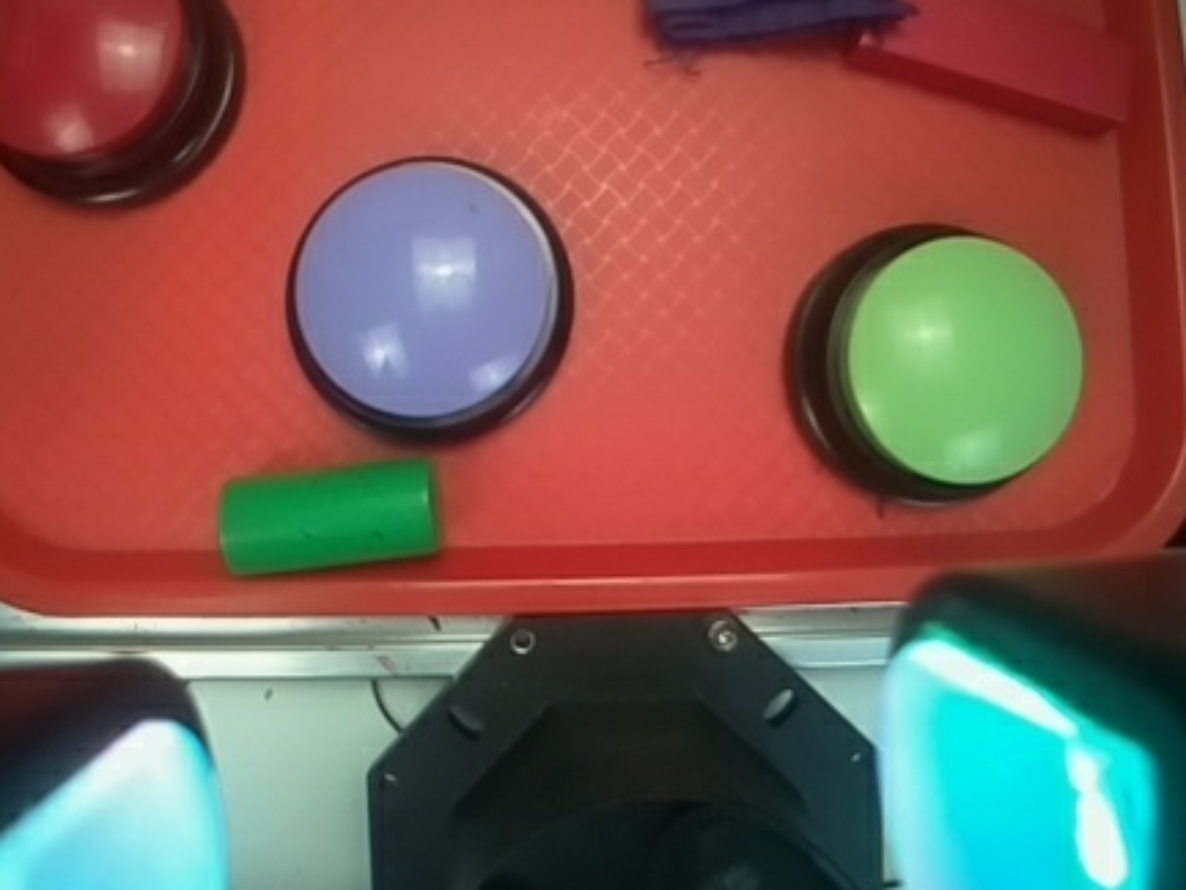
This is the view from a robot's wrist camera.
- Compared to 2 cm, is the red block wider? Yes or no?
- yes
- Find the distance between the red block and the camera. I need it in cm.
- That's 27.9 cm.
